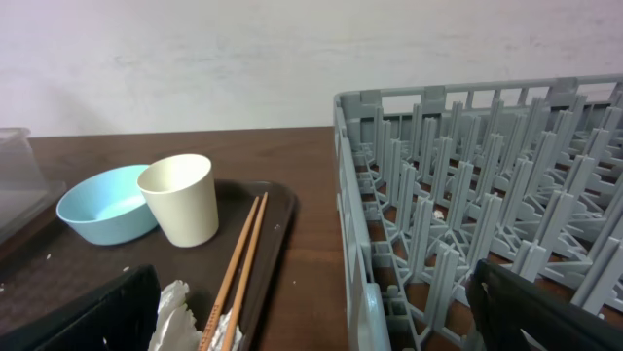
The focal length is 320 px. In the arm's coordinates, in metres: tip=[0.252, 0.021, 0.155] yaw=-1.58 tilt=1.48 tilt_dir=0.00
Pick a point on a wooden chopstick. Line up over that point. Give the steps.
Wooden chopstick: at (217, 308)
Going straight down, the gripper lands: below the image
Gap right in the image: about -0.094 m
Gap up in the image: about 0.114 m
Image right, in the arm's axes = (cos(yaw), sin(yaw)) = (cos(-1.58), sin(-1.58)) = (-0.009, -1.000)
Image up, in the arm's axes = (-sin(yaw), cos(yaw)) = (1.000, -0.009)
Move = gap right * image right + gap up * image up = -0.094 * (-0.009, -1.000) + 0.114 * (1.000, -0.009) = (0.115, 0.093) m
Target = tip + move = (0.252, 0.021) + (0.115, 0.093) = (0.367, 0.114) m
Distance to move = sqrt(0.115^2 + 0.093^2) = 0.148 m
Lined up to begin with (within 0.02 m)? 0.148 >= 0.02, so no
